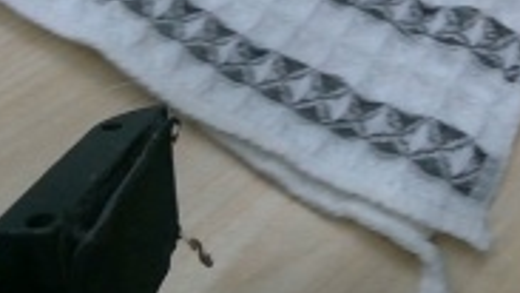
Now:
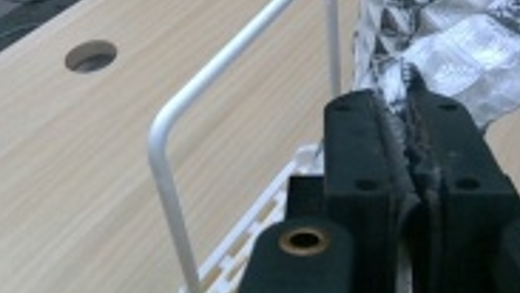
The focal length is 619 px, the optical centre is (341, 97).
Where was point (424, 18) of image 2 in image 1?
moved
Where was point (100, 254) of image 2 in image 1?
out of view
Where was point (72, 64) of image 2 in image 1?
out of view
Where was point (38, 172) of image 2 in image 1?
out of view
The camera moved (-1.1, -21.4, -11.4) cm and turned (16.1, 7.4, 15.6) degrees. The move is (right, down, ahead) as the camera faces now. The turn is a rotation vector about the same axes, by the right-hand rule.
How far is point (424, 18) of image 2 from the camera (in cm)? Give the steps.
Same point in image 1: it moved, so can't triangulate
Estimated depth ≈ 11.9 cm
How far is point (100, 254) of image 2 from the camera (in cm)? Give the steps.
Same point in image 1: out of view, so can't triangulate
Estimated depth ≈ 42.5 cm
